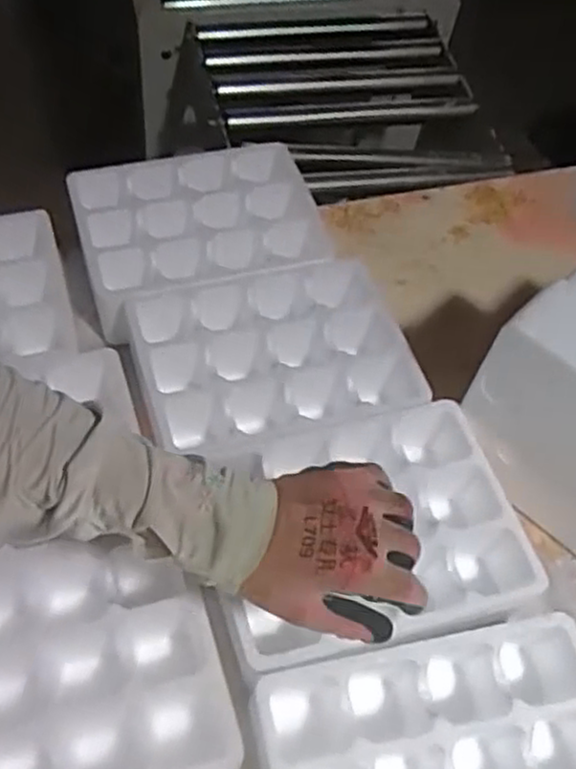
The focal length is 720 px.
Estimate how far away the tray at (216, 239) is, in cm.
74.3
